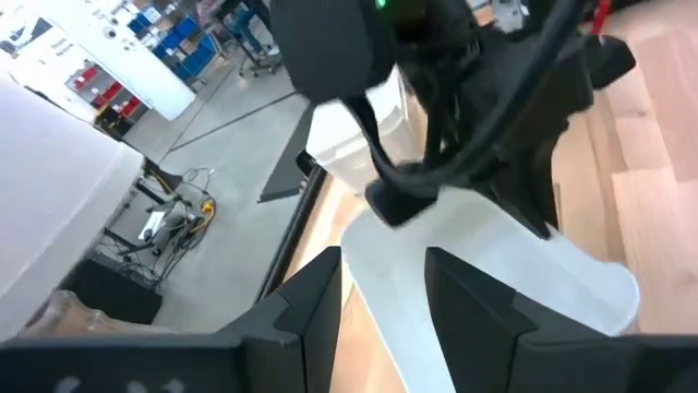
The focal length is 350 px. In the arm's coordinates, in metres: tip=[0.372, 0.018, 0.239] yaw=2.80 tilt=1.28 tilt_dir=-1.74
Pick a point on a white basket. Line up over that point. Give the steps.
White basket: pixel (513, 272)
Spot straight below the gripper: below the picture
Error right in the picture ≈ 0.030 m
Error up in the picture ≈ 0.133 m
Picture right, in the arm's axes = (cos(yaw), sin(yaw)) = (cos(2.80), sin(2.80)) = (-0.942, 0.335)
Picture up, in the arm's axes = (-sin(yaw), cos(yaw)) = (-0.335, -0.942)
Move = error right · picture right + error up · picture up = 0.030 · (-0.942, 0.335) + 0.133 · (-0.335, -0.942) = (-0.073, -0.115) m
Target = tip + move = (0.372, 0.018) + (-0.073, -0.115) = (0.299, -0.097) m
Length of the move = √((-0.073)² + (-0.115)²) = 0.136 m
Lined up before the move (within 0.02 m)? 0.136 ≥ 0.02, so no
